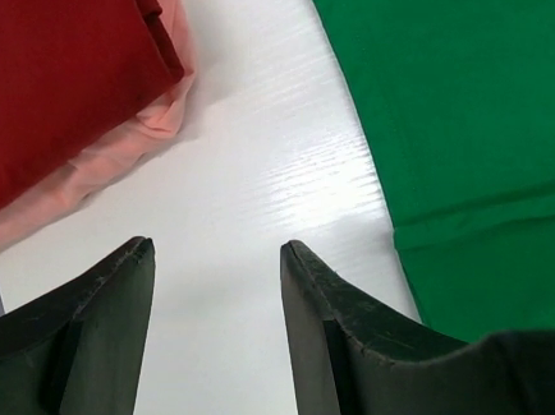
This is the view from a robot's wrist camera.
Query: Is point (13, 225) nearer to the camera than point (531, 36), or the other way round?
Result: Point (531, 36).
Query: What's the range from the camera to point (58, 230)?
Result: About 12.4 inches.
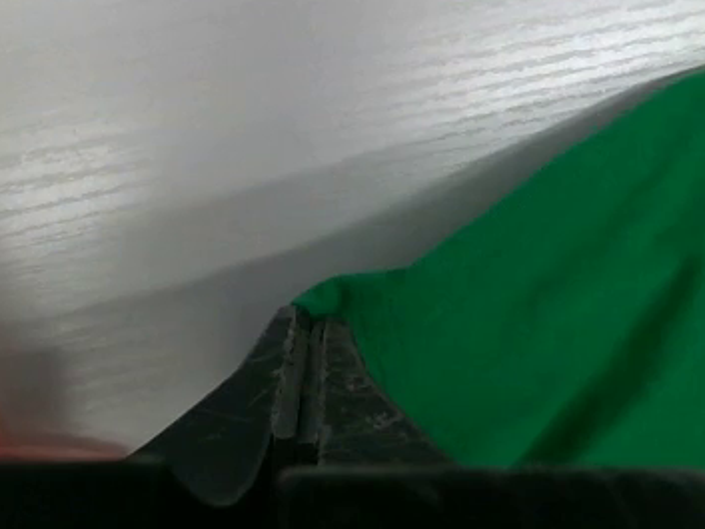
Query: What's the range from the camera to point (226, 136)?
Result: About 6.9 inches.
